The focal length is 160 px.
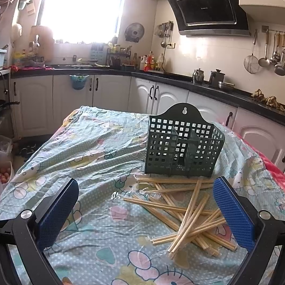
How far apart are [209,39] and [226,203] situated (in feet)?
5.955

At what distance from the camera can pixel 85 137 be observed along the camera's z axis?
509mm

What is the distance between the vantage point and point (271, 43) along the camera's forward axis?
853mm

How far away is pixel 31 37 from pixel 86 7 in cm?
80.6

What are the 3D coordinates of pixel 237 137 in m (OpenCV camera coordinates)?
(0.431, -0.020, 0.661)

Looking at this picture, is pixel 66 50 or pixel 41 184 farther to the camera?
pixel 66 50

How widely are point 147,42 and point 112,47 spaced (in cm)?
56.6

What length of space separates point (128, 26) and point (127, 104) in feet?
3.811

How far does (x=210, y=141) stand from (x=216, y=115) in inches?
26.23

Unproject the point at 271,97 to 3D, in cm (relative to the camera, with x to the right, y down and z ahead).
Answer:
(91.7, -30.7, 87.1)

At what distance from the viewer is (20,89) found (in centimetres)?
113.1

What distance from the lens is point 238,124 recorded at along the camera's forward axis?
80.4cm

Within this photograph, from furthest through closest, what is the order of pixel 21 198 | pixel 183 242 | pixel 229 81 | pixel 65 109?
pixel 65 109 → pixel 229 81 → pixel 21 198 → pixel 183 242

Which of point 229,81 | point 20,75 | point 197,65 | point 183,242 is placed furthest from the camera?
point 197,65

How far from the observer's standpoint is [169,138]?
0.348 meters

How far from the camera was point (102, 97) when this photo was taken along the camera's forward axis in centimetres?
161.5

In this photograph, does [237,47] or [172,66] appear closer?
[237,47]

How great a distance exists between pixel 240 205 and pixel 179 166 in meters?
0.311

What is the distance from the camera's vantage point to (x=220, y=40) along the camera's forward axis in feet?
4.177

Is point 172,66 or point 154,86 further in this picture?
point 172,66

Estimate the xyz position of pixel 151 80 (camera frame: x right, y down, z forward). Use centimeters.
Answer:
(8.1, -56.2, 141.5)

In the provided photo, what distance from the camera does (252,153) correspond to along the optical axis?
533 mm

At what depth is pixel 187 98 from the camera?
1104 millimetres
